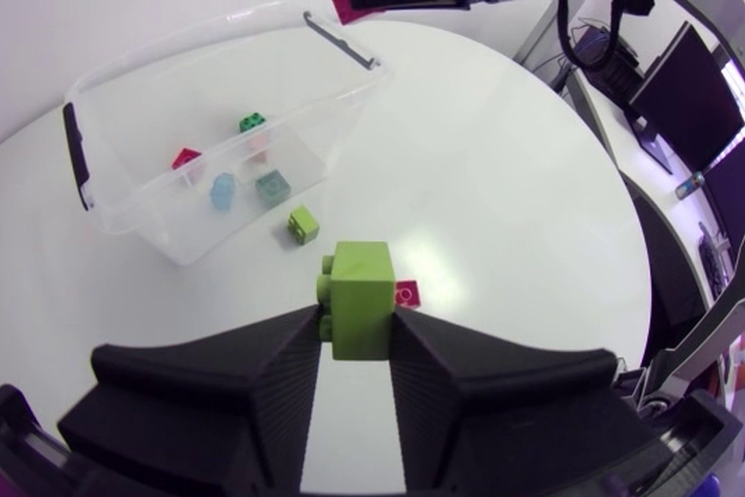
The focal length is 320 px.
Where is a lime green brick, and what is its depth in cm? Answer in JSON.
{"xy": [360, 296], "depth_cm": 9.4}
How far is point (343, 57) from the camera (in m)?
0.307
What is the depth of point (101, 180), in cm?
18.4
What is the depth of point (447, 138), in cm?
50.3
